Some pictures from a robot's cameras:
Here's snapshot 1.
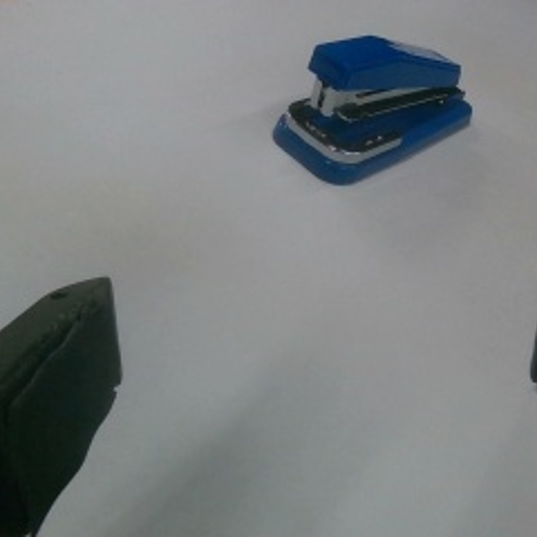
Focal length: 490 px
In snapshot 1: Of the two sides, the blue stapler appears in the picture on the right.
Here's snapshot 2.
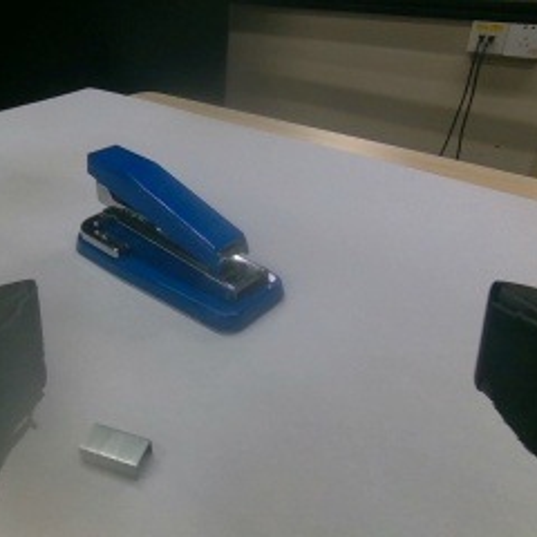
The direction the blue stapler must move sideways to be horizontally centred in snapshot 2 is right.
